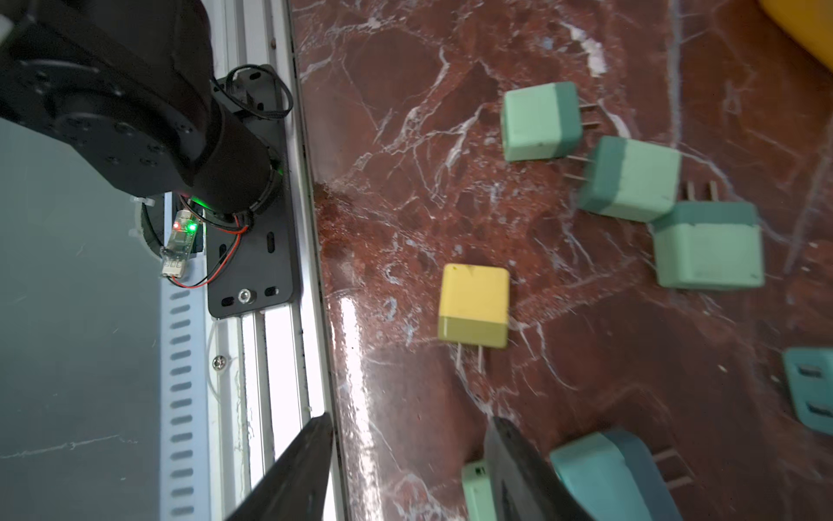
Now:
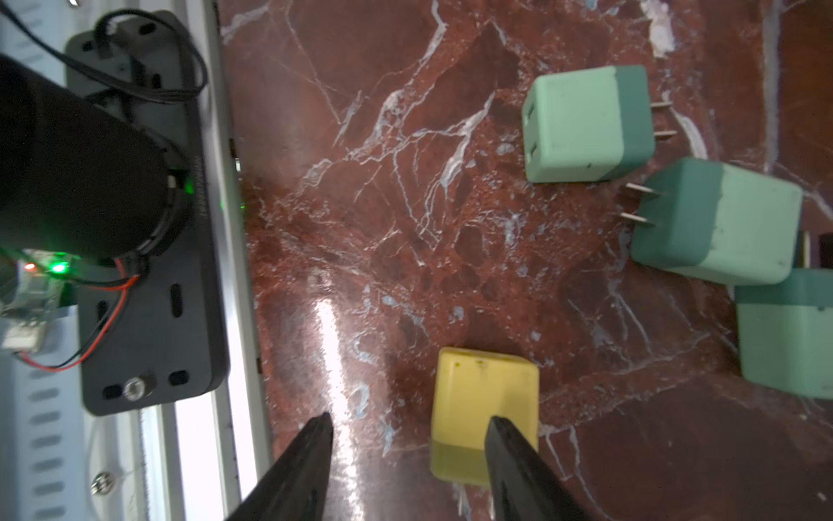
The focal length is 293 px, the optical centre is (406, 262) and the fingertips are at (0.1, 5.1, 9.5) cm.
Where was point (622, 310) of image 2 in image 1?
[573, 243]
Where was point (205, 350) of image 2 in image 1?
[289, 273]
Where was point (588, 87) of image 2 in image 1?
[537, 96]
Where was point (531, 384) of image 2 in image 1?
[503, 279]
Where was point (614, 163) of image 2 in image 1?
[556, 142]
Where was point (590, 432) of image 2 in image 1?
[551, 327]
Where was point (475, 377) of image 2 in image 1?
[466, 275]
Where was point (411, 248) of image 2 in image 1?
[425, 207]
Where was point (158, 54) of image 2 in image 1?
[262, 91]
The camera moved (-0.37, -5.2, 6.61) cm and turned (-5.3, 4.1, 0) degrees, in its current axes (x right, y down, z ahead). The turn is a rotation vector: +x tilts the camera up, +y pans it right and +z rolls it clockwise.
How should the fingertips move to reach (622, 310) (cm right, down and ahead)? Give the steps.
Same point in image 1: (573, 243)
Lens distortion: small
With the camera's turn undone = (573, 243) rotated by (5.3, -4.1, 0) degrees = (548, 217)
Parallax in y = 217 - 310 = -93 px
Pixels from centre = 217 - 262 = -45 px
Depth = (focal length × move down - pixels from centre × move ahead) / parallax = (293 × (-5.2) - (-45) × 6.61) / (-93) = (-1523.6 - (-297.45)) / (-93) = -1226.15 / (-93) = 13.2 cm
Right of the camera ≈ 9.8 cm
Down from the camera ≈ 2.0 cm
From the fingertips = (right, down, depth) - fingertips = (9.8, 2.0, 13.2) - (0.1, 5.1, 9.5) = (9.7, -3.1, 3.7) cm
Between the fingers? no
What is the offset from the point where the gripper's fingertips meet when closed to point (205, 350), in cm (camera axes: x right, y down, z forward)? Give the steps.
Same point in image 1: (289, 273)
Lens distortion: small
With the camera's turn undone = (289, 273) rotated by (5.3, -4.1, 0) degrees = (264, 246)
Parallax in y = 246 - 350 = -104 px
Pixels from centre = 246 - 262 = -16 px
Depth = (focal length × move down - pixels from centre × move ahead) / parallax = (293 × (-5.2) - (-16) × 6.61) / (-104) = (-1523.6 - (-105.76)) / (-104) = -1417.84 / (-104) = 13.6 cm
Right of the camera ≈ -9.3 cm
Down from the camera ≈ 3.8 cm
From the fingertips = (right, down, depth) - fingertips = (-9.3, 3.8, 13.6) - (0.1, 5.1, 9.5) = (-9.4, -1.3, 4.1) cm
Between the fingers? no
